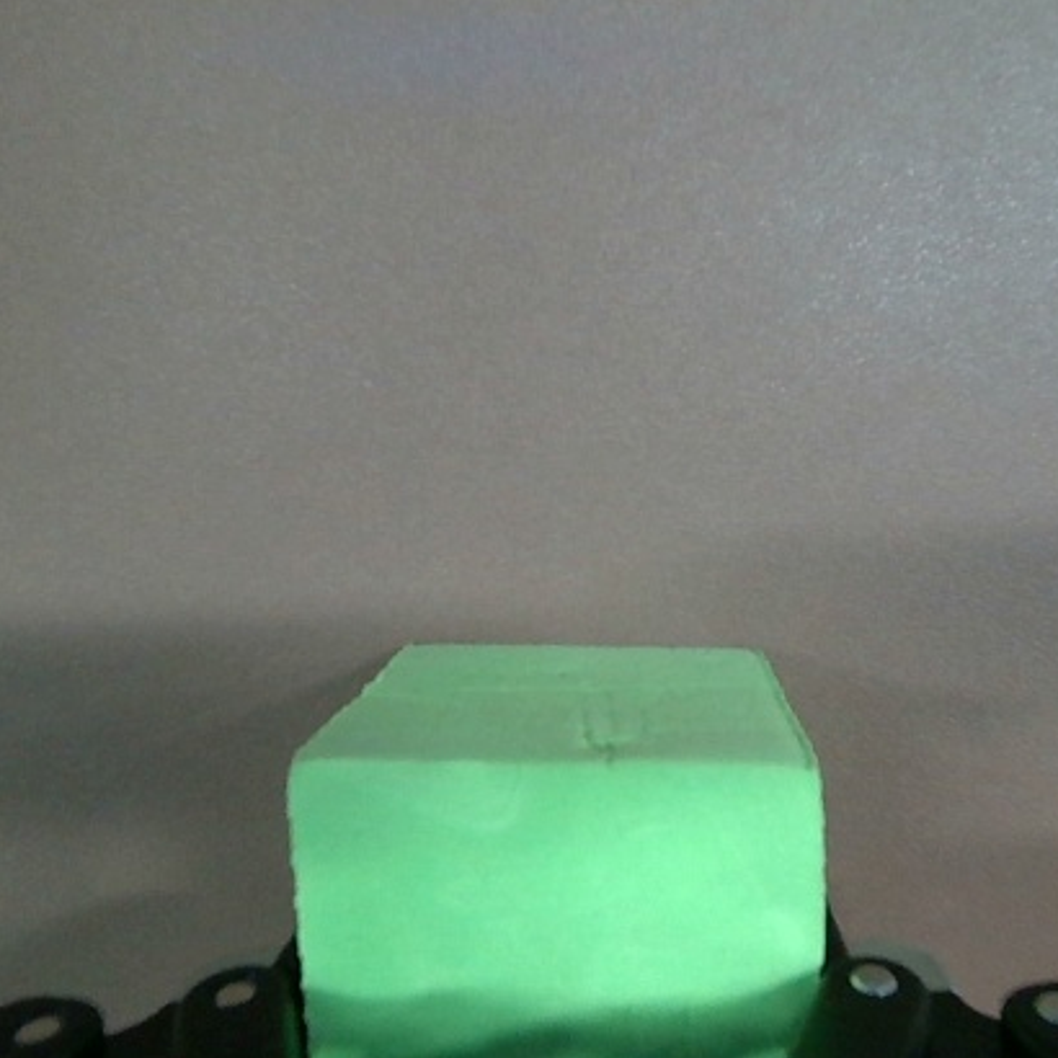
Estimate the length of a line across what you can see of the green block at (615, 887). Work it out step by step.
Physical size ≈ 5.5 cm
Edges: (298, 887), (821, 887)
Apparent size = 821 − 298 = 523 px
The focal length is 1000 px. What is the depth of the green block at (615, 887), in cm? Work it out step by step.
Distance = focal length × physical size / apparent size = 1000 × 5.5 / 523 = 10.5 cm
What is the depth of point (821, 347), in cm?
16.9
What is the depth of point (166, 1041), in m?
0.110
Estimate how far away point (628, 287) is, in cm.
16.7
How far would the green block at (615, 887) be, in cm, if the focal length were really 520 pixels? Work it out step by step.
Distance = focal length × physical size / apparent size = 520 × 5.5 / 523 = 5.5 cm
